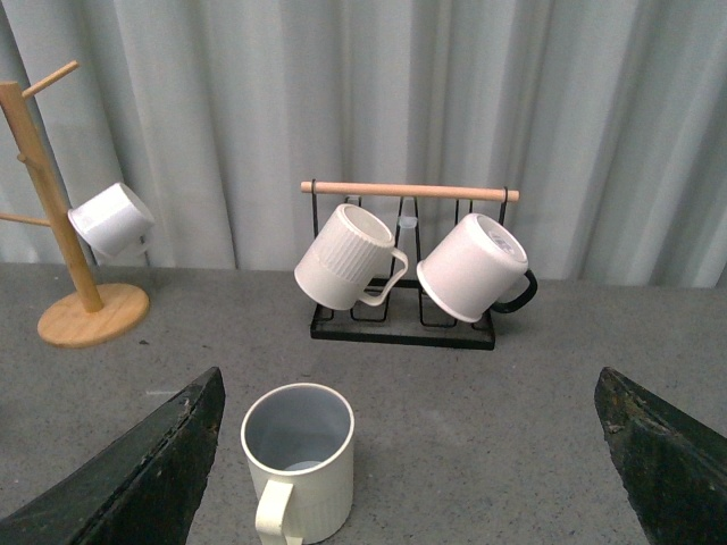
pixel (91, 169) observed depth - 0.619 m
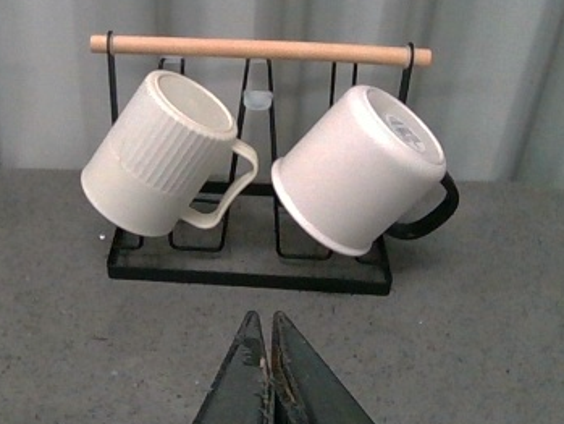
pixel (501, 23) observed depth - 0.601 m
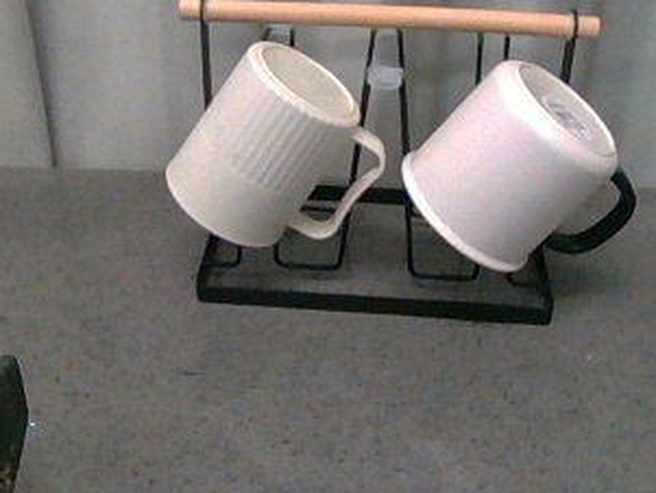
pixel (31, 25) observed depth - 0.640 m
